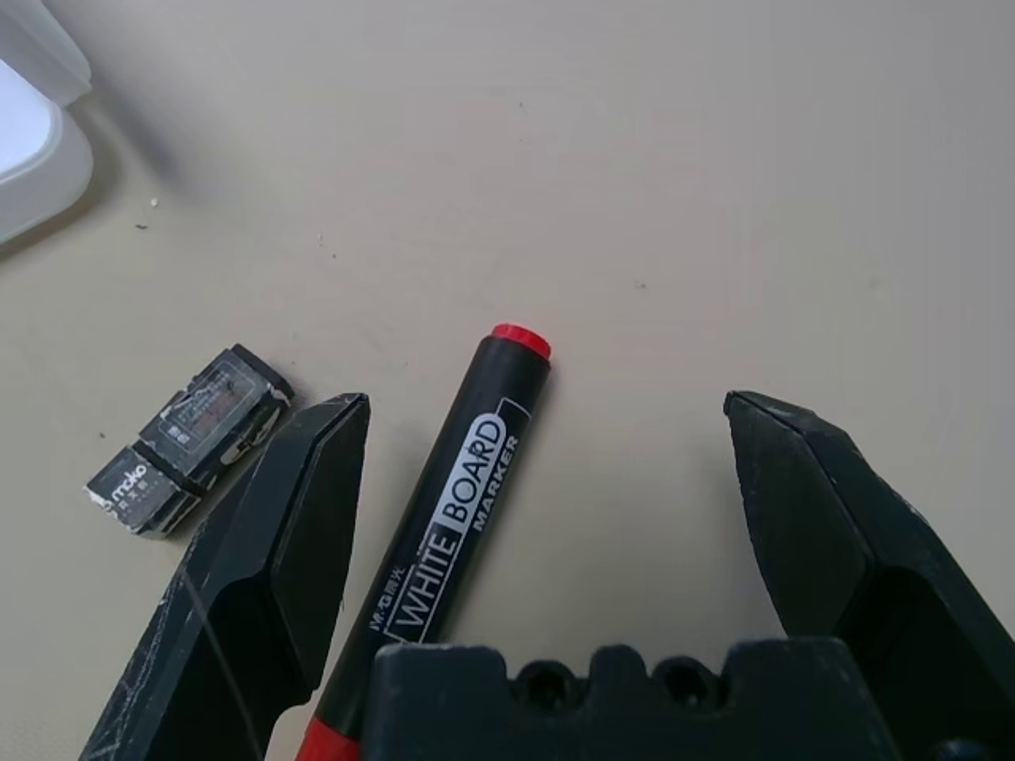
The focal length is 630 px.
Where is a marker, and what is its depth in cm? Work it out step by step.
Location: (446, 522)
Edges: (396, 537), (467, 569)
Apparent size = √((467 − 396)² + (569 − 537)²) = 78 px
Physical size ≈ 1.6 cm
Depth = focal length × physical size ÷ apparent size = 630 × 1.6 ÷ 78 = 12.9 cm
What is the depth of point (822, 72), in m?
0.200
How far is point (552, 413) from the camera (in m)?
0.154
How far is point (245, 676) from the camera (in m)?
0.076
